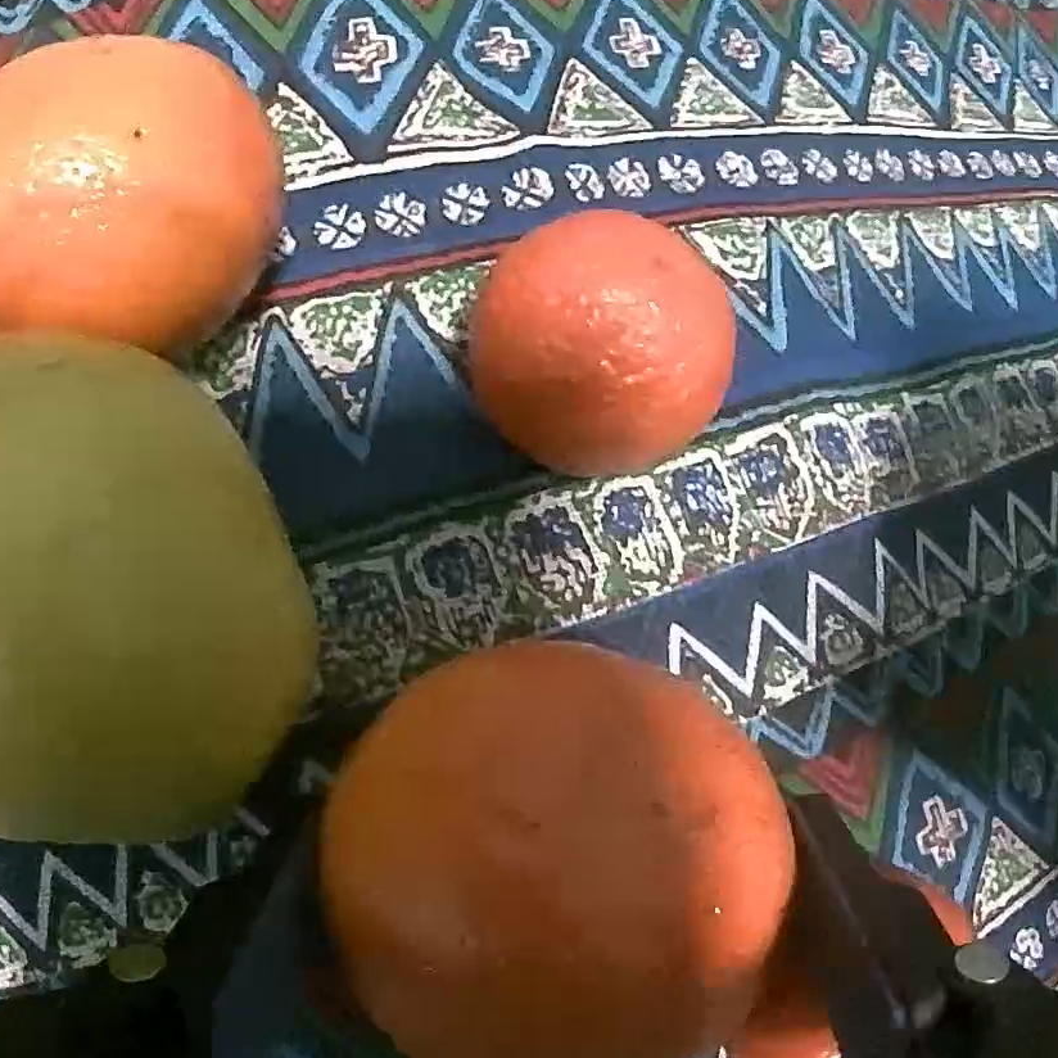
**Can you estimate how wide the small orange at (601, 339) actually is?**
1.8 in

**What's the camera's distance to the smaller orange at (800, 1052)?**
4.0 in

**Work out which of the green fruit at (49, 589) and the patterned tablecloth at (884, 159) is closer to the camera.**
The green fruit

